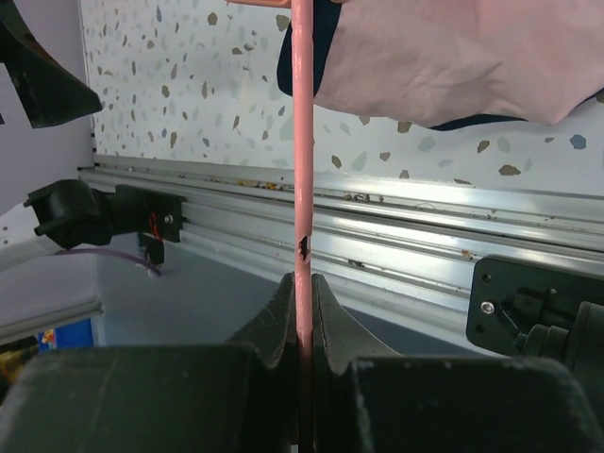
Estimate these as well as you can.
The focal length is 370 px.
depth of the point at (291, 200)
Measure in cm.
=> 40.2 cm
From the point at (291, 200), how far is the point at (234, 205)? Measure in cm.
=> 9.2 cm
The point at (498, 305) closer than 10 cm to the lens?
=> no
